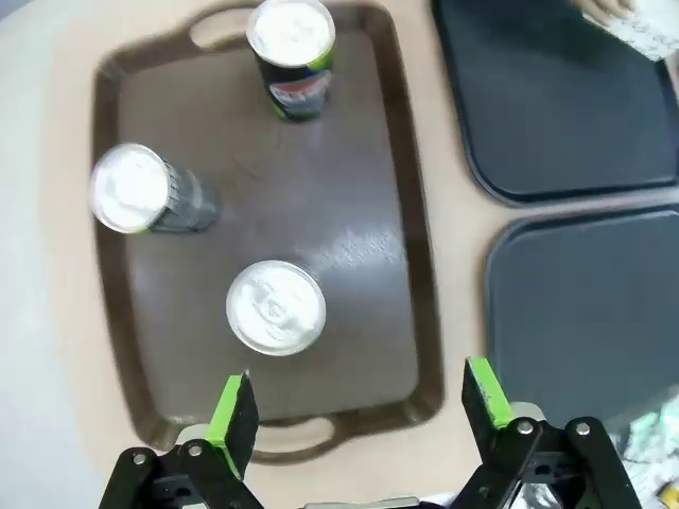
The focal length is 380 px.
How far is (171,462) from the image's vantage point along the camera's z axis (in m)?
0.088

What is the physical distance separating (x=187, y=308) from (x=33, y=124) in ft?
0.909

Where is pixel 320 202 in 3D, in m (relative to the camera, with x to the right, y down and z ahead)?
(-0.022, -0.061, 0.318)

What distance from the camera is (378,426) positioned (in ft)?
1.056

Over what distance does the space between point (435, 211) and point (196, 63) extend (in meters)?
0.261

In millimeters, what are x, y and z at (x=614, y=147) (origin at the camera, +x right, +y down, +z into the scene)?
(296, -140, 336)

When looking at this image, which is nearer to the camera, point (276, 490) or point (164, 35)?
point (164, 35)

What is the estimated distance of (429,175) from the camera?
1.069 feet

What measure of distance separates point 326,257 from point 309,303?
0.397 feet

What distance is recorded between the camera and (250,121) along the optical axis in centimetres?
30.8

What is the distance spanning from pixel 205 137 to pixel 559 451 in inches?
13.08

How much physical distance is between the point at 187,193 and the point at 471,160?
24.0cm

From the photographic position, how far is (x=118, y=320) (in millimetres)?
299

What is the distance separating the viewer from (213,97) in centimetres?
30.4

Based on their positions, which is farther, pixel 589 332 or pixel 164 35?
pixel 589 332

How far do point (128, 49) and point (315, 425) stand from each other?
0.399 m

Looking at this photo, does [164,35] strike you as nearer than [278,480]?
Yes

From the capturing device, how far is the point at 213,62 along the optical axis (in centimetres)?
30.1

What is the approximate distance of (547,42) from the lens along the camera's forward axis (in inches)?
12.61

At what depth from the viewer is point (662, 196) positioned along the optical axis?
0.348 m

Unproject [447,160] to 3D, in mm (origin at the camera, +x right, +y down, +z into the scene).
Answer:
(90, -102, 326)
